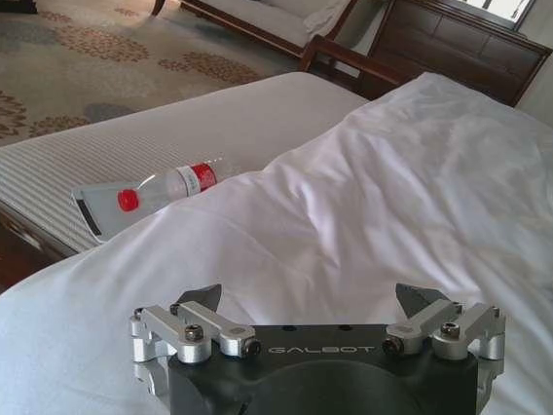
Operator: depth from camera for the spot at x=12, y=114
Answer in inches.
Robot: Maybe 59 in.
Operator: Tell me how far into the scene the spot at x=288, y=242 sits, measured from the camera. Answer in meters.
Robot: Roughly 0.35 m.
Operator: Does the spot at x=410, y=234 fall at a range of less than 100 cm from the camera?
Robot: Yep
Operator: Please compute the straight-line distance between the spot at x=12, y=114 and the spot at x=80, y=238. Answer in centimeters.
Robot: About 130 cm apart.
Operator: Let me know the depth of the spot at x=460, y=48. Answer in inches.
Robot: Depth: 105 in.
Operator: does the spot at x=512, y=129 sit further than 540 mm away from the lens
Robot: Yep
